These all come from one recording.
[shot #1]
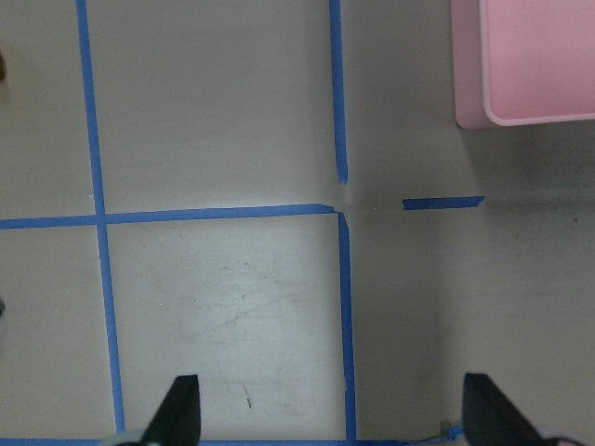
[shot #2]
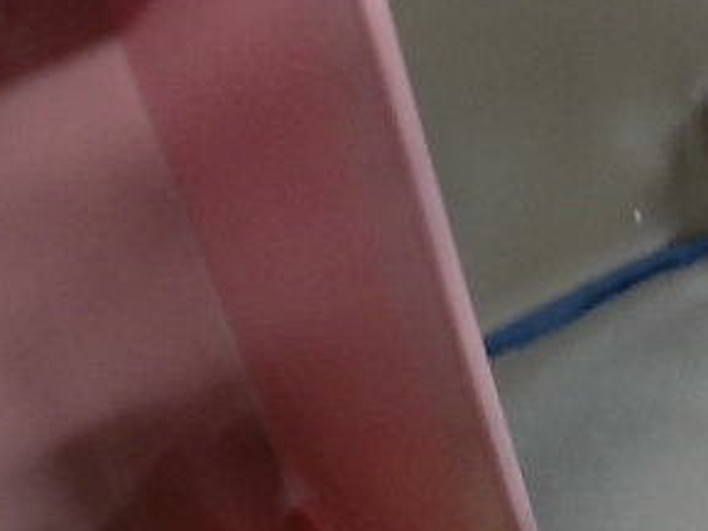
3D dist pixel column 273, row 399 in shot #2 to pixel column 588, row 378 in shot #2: 12.1 cm
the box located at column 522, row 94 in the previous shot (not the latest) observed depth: 38.3 cm
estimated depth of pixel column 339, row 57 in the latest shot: 21.8 cm
